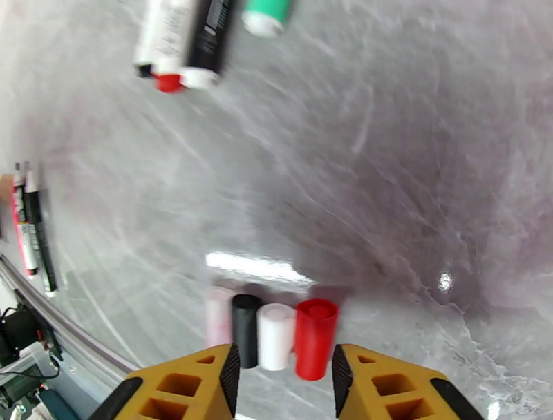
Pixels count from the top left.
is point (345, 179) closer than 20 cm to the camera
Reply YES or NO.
YES.
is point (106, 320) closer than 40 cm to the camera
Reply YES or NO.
YES.
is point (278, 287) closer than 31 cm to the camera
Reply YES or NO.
YES.
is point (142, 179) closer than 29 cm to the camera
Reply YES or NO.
YES.
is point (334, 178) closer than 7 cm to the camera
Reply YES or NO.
NO.
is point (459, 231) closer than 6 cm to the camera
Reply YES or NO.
NO.
